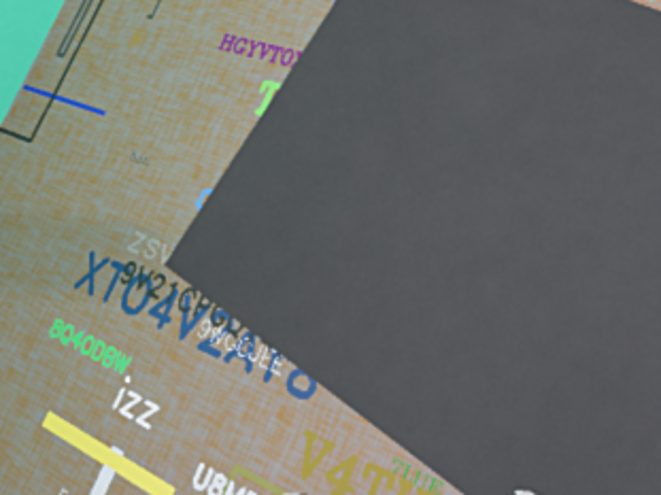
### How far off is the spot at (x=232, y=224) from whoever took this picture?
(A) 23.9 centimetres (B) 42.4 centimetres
B

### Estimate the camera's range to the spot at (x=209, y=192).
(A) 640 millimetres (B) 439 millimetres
B

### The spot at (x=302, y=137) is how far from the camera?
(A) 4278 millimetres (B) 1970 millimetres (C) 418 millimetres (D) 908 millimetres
C

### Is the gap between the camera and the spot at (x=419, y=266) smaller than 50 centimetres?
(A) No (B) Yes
B

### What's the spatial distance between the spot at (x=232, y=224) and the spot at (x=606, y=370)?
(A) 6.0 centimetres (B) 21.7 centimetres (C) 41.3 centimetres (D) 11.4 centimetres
B

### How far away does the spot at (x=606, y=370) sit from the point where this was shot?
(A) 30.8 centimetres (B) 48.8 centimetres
A

